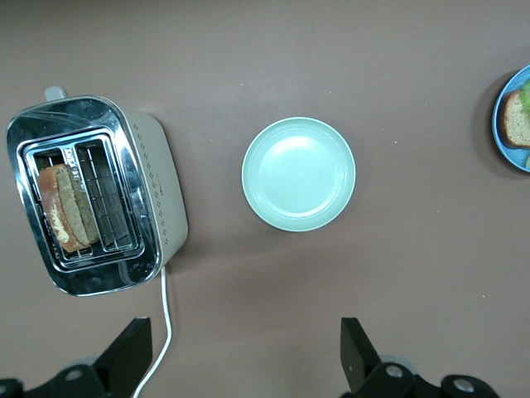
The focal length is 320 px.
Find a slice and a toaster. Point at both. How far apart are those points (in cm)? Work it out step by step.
Slice: at (65, 201), depth: about 36.1 cm
Toaster: at (113, 145), depth: about 38.9 cm
Offset across the image: about 7.9 cm
Depth offset = 38.9 - 36.1 = 2.8 cm
Distance = sqrt(offset across the image^2 + depth offset^2) = sqrt(7.9^2 + 2.8^2) = 8.4 cm
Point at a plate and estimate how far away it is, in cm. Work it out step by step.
Pixel: (299, 163)
Edges: (257, 215), (339, 133)
Apparent span = sqrt((339 - 257)^2 + (215 - 133)^2) = 116 px
True span: about 20.0 cm
Depth = focal length * true span / apparent span = 320 * 20.0 / 116 = 55.2 cm
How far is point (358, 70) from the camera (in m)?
0.56
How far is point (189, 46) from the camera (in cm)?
54.8
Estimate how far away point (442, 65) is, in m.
0.56
